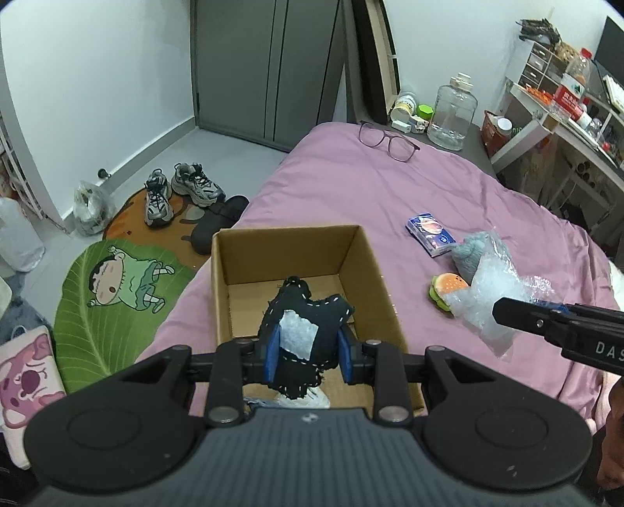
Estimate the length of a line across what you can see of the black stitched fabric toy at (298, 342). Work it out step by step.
Real size ≈ 5.1 cm
Edges: (279, 391), (316, 300)
Apparent size = √((316 − 279)² + (391 − 300)²) = 98 px
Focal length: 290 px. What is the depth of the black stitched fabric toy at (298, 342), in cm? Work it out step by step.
Depth = focal length × real size ÷ apparent size = 290 × 5.1 ÷ 98 = 15.1 cm
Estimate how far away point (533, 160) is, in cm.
73.8
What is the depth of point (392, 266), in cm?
39.4
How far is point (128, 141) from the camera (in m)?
1.03
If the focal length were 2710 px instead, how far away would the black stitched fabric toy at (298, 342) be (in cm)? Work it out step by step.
Depth = focal length × real size ÷ apparent size = 2710 × 5.1 ÷ 98 = 141.0 cm
